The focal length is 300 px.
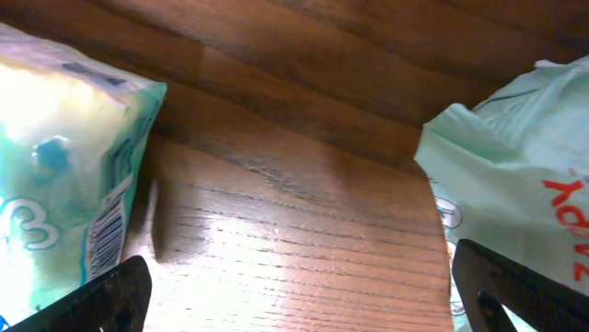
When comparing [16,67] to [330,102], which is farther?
[330,102]

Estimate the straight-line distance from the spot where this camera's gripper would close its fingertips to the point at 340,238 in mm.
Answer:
22

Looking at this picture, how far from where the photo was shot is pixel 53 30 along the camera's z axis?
0.258 ft

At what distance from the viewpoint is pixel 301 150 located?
0.306 feet

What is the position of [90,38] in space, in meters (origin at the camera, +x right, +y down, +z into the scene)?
(-0.054, -0.034, 0.080)

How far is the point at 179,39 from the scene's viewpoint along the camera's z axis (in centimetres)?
8.1

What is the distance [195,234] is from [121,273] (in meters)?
0.03

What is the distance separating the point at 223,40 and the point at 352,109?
0.04 metres

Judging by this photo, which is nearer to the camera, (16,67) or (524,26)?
(16,67)

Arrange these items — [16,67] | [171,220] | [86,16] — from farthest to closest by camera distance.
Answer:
[171,220], [86,16], [16,67]

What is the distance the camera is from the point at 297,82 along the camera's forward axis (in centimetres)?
8.7

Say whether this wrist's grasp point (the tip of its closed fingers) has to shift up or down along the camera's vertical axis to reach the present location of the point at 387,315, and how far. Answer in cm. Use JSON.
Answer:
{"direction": "down", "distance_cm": 2.5}

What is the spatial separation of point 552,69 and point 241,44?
8.0 centimetres

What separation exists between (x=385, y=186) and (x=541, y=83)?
0.159ft

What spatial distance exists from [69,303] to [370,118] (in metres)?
0.09

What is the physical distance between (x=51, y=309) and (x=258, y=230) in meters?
0.06

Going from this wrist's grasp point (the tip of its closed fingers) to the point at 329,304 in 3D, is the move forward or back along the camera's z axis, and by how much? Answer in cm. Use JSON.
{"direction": "forward", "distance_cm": 1.9}

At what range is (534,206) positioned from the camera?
0.210 feet

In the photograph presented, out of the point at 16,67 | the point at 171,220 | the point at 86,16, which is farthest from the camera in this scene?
the point at 171,220

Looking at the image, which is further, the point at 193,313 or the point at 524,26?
the point at 193,313

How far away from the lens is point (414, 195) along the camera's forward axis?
101mm

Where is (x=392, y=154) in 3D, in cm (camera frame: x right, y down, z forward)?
(3.2, -0.3, 9.6)

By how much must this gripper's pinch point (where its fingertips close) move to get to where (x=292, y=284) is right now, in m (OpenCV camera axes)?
(0.000, 0.009, 0.015)

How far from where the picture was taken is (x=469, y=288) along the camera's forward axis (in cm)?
8.1

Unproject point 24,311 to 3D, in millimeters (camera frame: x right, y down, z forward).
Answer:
(-63, 34, 70)

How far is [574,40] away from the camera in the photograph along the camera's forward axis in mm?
88

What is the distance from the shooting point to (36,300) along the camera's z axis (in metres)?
0.07
